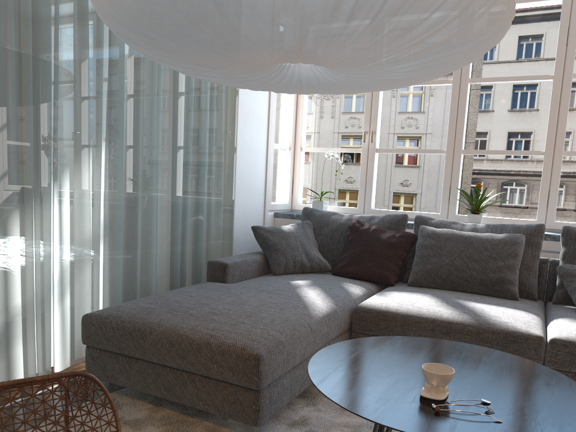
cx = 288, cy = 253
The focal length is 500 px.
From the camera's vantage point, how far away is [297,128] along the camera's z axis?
4.44 meters

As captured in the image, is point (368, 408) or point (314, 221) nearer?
point (368, 408)

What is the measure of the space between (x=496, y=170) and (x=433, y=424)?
194 ft

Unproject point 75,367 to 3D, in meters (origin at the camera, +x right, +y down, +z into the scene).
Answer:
(-1.08, 0.58, 2.54)

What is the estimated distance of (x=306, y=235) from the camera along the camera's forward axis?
3.60 meters

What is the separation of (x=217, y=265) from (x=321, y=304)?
778 mm

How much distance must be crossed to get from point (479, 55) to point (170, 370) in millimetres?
1715

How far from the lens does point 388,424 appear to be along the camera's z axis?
121 cm

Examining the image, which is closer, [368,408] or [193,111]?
[368,408]

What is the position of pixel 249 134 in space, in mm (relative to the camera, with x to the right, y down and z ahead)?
(-293, -906, 3780)

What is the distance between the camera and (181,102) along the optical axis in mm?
3049

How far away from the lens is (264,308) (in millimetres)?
2420

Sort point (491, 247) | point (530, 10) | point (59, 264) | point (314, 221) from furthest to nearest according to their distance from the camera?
point (530, 10)
point (314, 221)
point (491, 247)
point (59, 264)

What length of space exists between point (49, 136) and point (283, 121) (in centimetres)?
3693

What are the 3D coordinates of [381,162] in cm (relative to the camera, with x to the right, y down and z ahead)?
(1150, -1119, 6108)

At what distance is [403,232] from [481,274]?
1.98 feet

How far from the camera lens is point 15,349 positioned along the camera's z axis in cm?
223

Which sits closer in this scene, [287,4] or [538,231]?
[287,4]

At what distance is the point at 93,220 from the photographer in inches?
100

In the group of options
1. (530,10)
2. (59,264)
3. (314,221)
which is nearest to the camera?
(59,264)

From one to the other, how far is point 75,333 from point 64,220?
0.58 m

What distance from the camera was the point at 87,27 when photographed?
2.39 meters

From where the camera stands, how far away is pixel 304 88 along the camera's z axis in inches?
83.2
